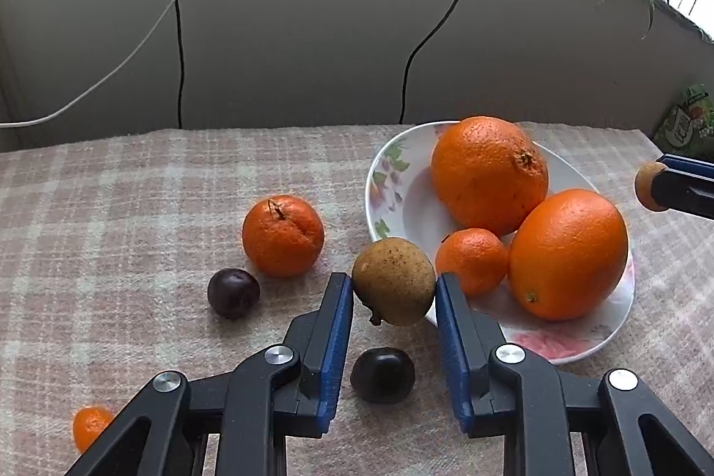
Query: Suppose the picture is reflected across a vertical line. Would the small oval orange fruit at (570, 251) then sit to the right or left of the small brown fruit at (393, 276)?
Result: Left.
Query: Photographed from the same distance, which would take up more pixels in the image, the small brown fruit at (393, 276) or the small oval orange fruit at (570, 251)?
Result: The small oval orange fruit.
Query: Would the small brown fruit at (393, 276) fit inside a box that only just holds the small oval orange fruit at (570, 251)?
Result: Yes.
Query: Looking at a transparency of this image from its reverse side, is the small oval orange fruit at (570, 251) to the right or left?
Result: Left.
